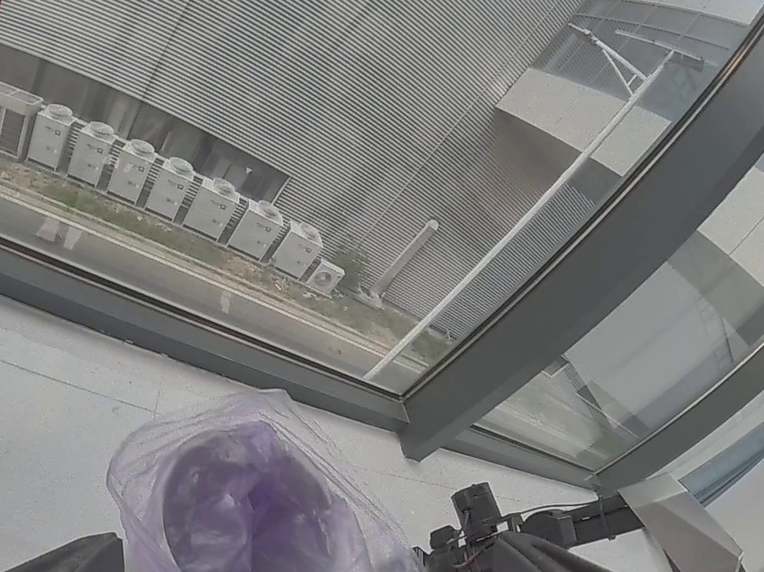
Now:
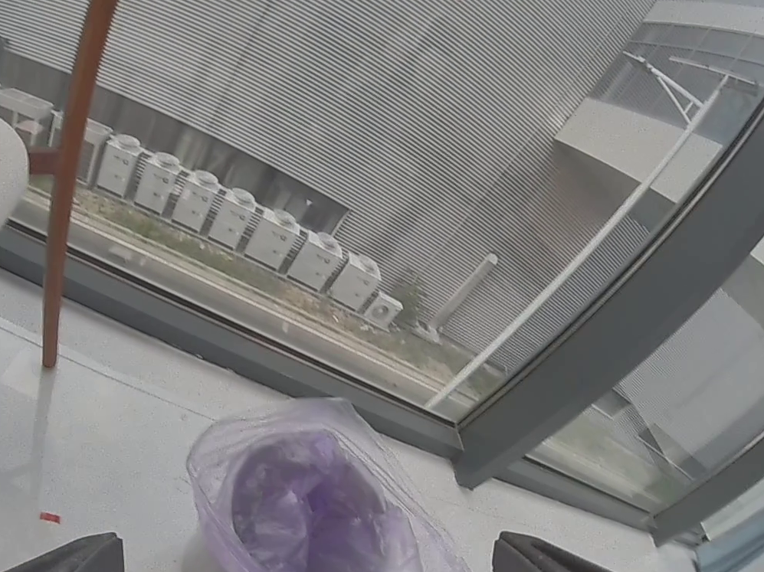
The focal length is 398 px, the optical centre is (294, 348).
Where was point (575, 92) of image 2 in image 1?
[518, 61]
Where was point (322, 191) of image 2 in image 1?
[262, 158]
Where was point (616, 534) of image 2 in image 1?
[561, 495]
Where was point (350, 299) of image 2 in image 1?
[292, 266]
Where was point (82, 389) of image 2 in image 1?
[7, 386]
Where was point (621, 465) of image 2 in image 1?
[561, 421]
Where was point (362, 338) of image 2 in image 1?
[305, 305]
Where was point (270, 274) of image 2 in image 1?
[211, 244]
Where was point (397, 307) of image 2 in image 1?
[339, 274]
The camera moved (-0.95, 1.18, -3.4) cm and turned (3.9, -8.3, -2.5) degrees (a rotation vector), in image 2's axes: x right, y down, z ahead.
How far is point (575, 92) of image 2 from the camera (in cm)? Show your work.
Same point in image 1: (518, 61)
Lens distortion: too large to triangulate
Depth ~ 51.7 cm
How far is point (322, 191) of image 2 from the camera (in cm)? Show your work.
Same point in image 1: (262, 158)
Lens distortion: too large to triangulate
Depth ~ 66.6 cm
